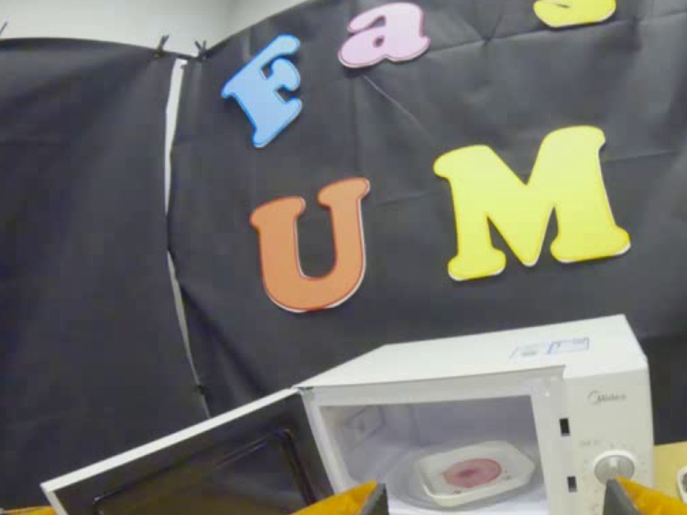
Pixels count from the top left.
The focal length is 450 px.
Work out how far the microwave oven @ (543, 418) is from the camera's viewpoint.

35.9 centimeters.

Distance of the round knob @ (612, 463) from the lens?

30.7 centimeters.

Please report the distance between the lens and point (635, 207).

63.1 centimeters.

